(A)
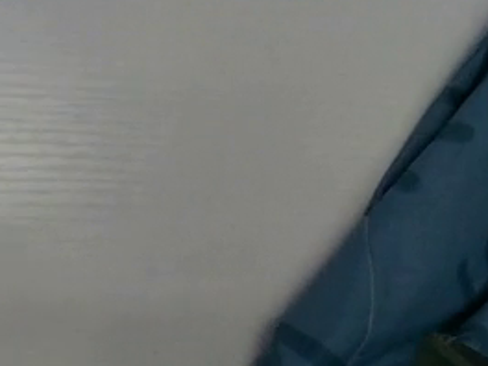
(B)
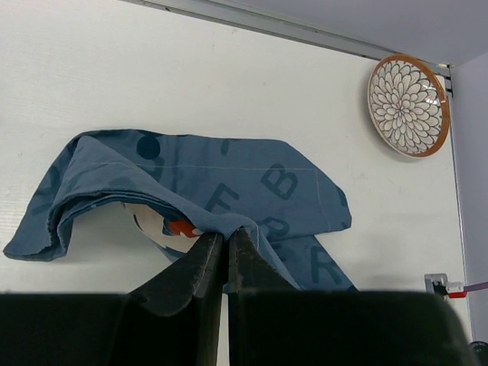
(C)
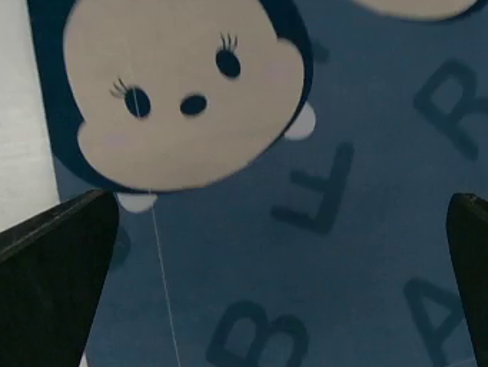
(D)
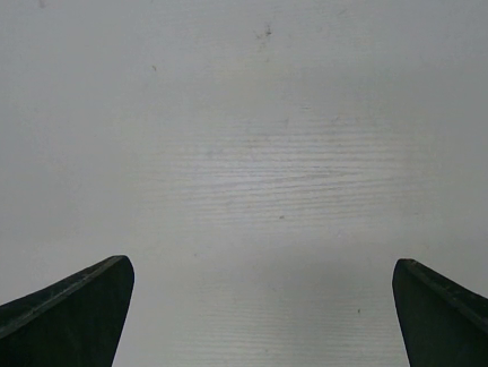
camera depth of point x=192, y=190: 14.0 in
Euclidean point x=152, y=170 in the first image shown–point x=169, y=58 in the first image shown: 2.0 in
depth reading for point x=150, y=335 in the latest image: 13.9 in
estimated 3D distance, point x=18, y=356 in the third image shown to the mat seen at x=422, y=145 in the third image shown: 10.8 in
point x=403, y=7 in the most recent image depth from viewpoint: 13.3 in
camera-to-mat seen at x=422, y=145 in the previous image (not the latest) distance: 13.1 in
